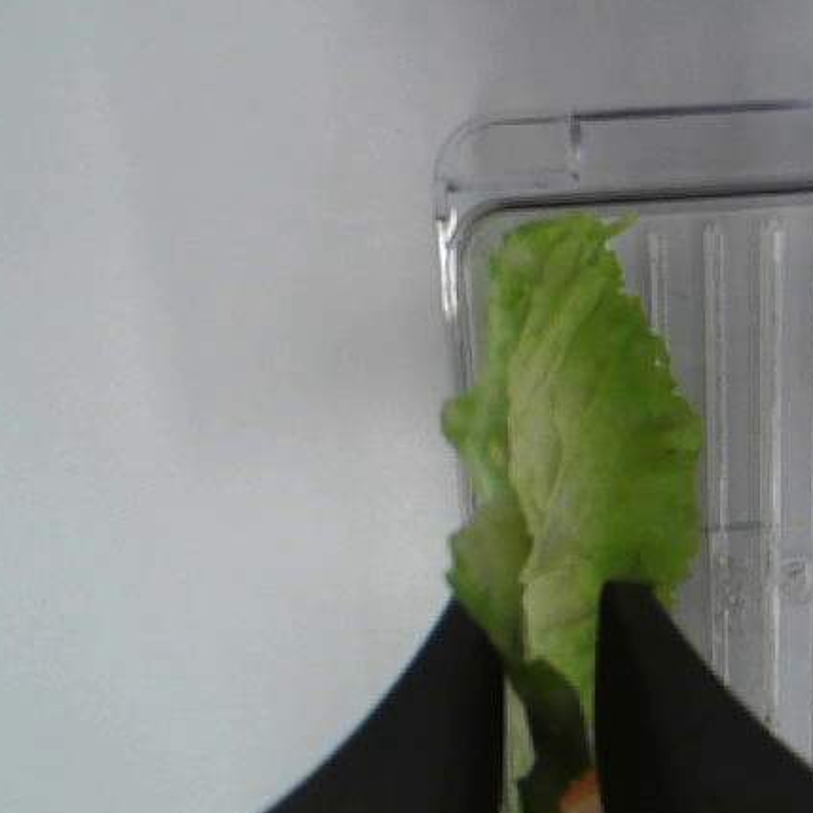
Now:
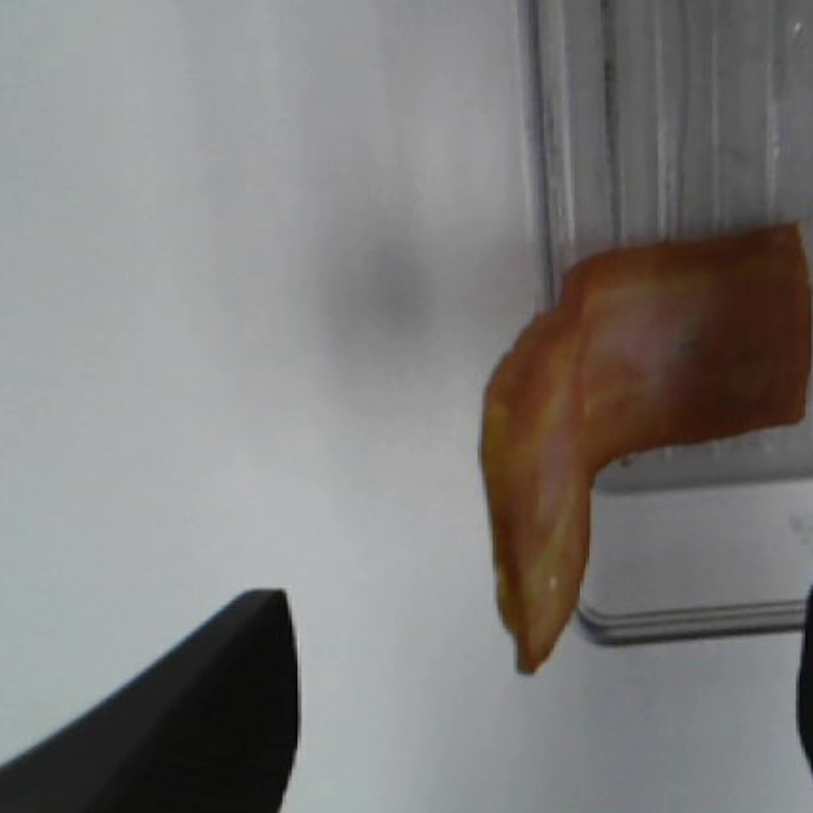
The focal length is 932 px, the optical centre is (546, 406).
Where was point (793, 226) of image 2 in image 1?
hidden
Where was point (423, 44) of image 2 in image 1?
[397, 603]
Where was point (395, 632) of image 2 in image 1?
out of view
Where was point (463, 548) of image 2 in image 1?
out of view
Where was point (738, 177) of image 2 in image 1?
hidden
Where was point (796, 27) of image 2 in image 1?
[737, 583]
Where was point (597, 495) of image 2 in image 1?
out of view
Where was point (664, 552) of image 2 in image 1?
out of view
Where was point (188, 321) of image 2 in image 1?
out of view
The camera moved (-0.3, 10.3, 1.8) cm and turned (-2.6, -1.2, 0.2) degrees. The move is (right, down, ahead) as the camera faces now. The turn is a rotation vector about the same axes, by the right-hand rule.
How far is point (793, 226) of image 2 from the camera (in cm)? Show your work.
Match in image 1: hidden, so can't triangulate
Estimated depth ≈ 19.4 cm
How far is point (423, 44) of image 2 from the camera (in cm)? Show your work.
Match in image 1: (397, 603)
Lens distortion: small
With the camera's turn undone = (397, 603) rotated by (2.6, 1.2, -0.2) degrees = (419, 559)
Disparity in y = 559 - 44 = 515 px
Pixels from centre = 559 - 406 = 153 px
Depth = (focal length * move down - pixels from centre * move ahead) / disparity = (932 * 10.3 - 153 * 1.8) / 515 = (9599.6 - 275.4) / 515 = 9324.2 / 515 = 18.1 cm
